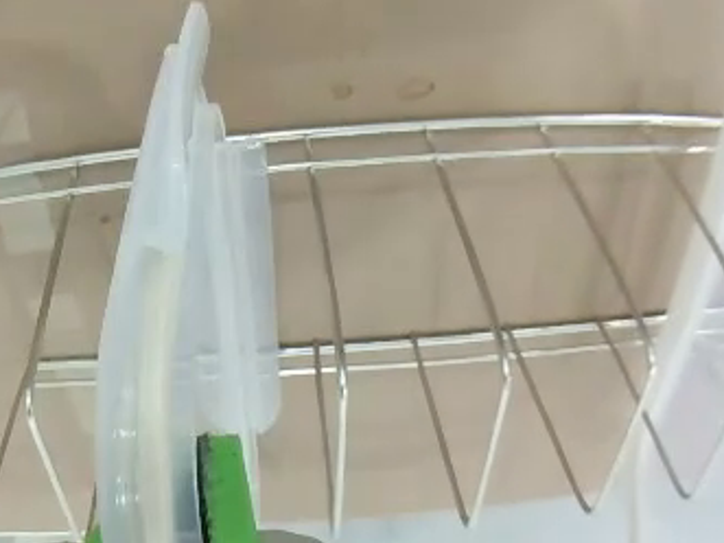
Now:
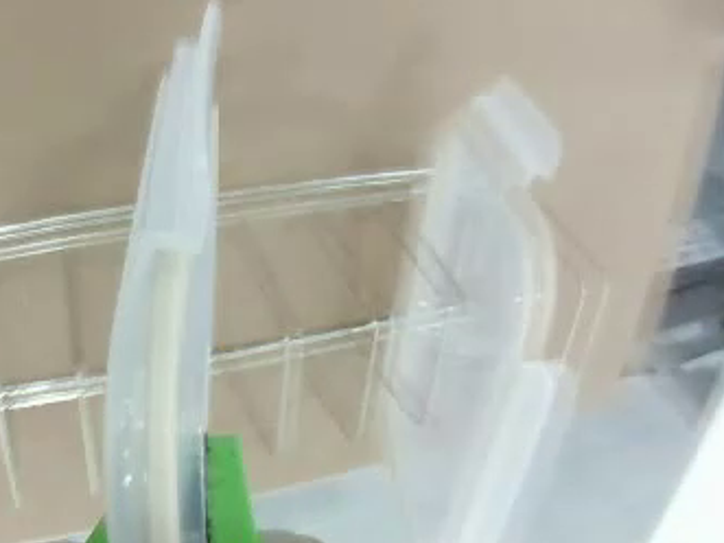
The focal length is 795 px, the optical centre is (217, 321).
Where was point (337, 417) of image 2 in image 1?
[553, 432]
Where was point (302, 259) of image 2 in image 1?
[532, 225]
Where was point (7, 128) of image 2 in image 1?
[98, 11]
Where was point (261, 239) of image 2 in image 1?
[475, 192]
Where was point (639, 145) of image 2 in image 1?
out of view
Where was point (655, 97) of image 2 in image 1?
out of view
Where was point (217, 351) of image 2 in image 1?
[402, 337]
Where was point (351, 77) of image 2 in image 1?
out of view
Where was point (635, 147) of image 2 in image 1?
out of view
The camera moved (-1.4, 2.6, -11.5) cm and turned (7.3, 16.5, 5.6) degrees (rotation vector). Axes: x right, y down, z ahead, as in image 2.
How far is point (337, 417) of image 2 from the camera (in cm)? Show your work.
In image 1: (553, 432)
Lens distortion: too large to triangulate
Depth by eye ≈ 46.8 cm
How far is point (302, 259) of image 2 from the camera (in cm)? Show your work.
In image 1: (532, 225)
Lens distortion: too large to triangulate
Depth by eye ≈ 39.7 cm
